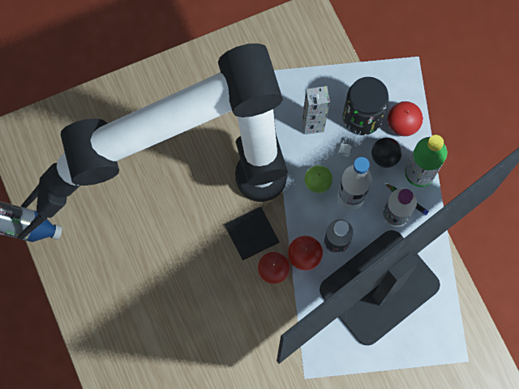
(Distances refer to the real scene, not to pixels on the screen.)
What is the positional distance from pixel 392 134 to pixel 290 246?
35.8cm

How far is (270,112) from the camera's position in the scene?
173.3cm

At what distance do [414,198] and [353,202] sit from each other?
0.132 metres

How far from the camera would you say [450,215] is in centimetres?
178.5

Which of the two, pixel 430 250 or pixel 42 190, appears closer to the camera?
pixel 42 190

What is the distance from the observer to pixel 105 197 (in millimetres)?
2152

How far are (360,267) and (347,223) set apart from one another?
0.116 m

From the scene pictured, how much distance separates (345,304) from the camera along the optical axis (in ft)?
5.962

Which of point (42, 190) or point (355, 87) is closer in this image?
point (42, 190)

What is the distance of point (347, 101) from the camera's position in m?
2.093

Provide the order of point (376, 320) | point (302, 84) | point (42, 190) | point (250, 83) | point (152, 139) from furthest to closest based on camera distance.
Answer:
point (302, 84)
point (376, 320)
point (42, 190)
point (152, 139)
point (250, 83)

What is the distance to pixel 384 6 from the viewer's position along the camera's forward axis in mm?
3108

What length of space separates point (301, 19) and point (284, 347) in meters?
0.882

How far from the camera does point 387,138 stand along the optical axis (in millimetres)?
2135

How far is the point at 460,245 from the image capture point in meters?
2.890

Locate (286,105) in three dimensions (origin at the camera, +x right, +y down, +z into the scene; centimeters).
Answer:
(6.1, -20.0, 221.4)

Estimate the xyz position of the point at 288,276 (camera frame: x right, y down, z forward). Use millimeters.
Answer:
(62, 177, 2104)
